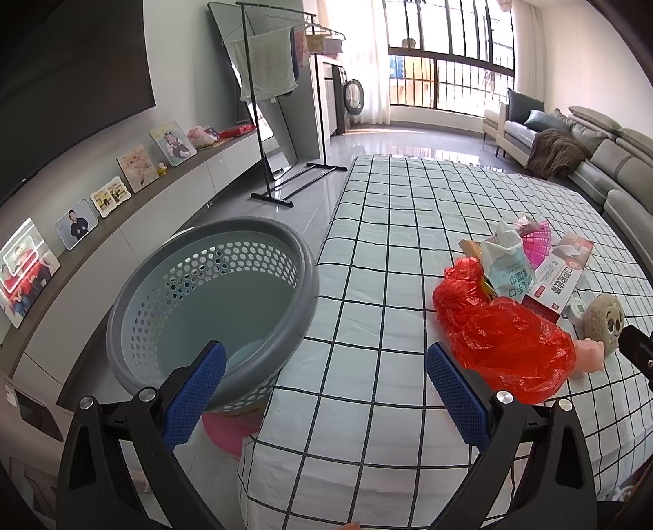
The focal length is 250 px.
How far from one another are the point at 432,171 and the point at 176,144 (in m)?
1.146

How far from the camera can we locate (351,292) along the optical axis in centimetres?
24.1

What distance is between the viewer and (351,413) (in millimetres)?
158

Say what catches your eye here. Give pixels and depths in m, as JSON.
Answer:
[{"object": "red plastic bag", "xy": [499, 332], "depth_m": 0.130}, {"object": "perforated grey basket", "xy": [212, 302], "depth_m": 0.383}]

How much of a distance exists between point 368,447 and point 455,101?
12.583 feet

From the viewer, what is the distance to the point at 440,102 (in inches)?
102.02

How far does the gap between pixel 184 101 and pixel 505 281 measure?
62.24 inches

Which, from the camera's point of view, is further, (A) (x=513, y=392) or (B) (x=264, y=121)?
(B) (x=264, y=121)

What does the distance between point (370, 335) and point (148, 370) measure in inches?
10.44

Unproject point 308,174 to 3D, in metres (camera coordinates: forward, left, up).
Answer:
(1.645, 0.130, 0.687)

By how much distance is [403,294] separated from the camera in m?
0.237

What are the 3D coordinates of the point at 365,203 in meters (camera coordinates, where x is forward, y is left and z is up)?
(0.372, -0.060, 0.107)

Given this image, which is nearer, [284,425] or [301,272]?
[284,425]

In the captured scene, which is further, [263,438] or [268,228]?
[268,228]

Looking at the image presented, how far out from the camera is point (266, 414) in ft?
0.531

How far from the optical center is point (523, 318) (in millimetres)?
121

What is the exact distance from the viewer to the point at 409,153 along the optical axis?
1983mm

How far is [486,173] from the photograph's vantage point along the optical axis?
463 mm
